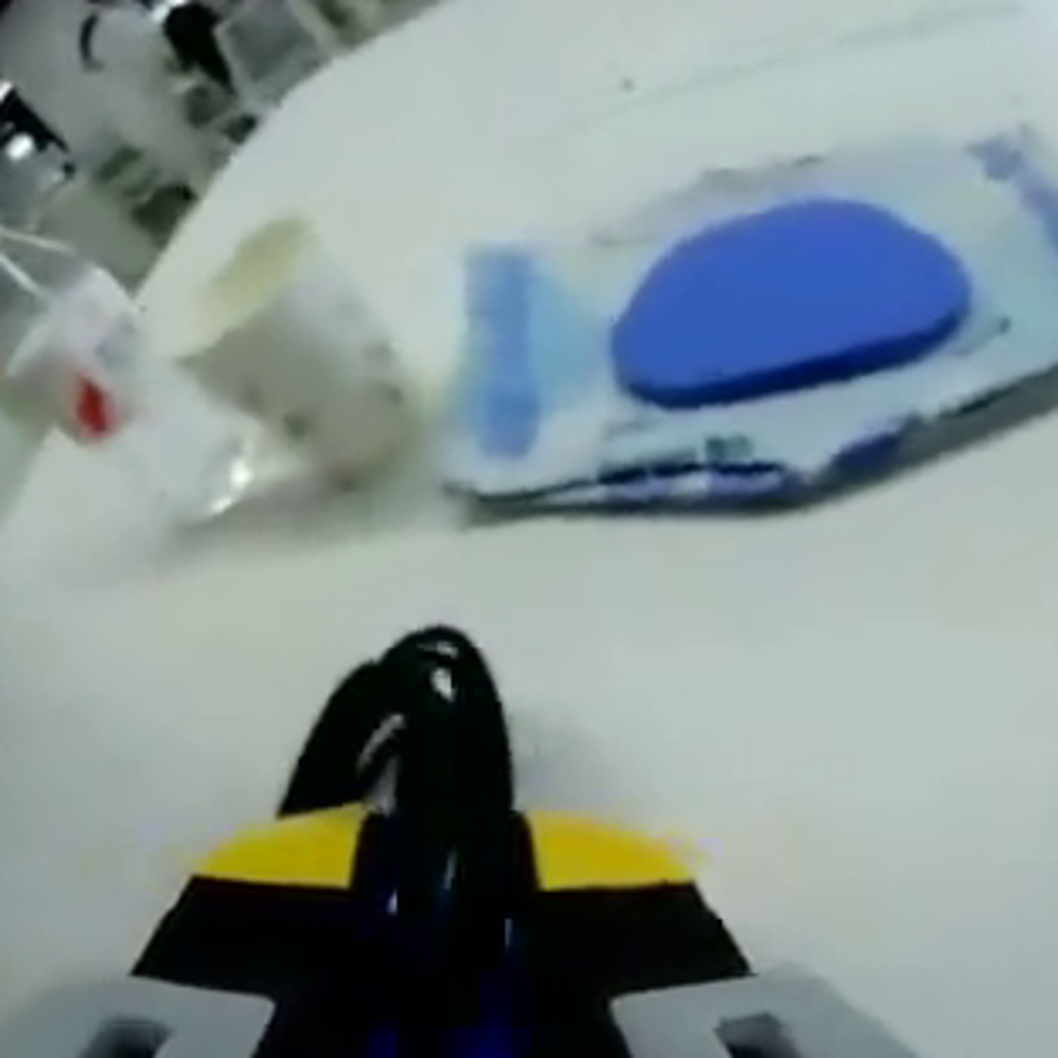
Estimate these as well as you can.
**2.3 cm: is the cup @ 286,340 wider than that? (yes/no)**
Yes.

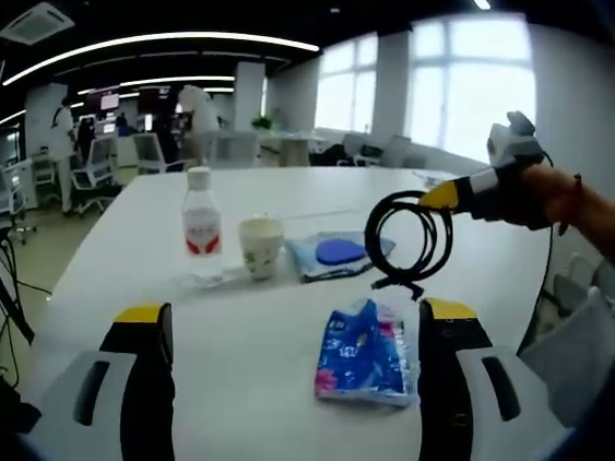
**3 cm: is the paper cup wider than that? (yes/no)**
Yes.

